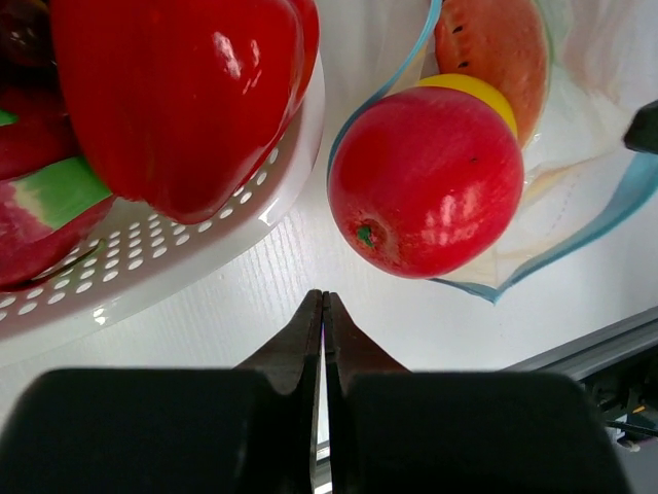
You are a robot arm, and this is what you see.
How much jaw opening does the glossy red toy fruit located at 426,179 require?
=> 7.7 cm.
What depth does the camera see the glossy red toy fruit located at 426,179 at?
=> 14.1 cm.
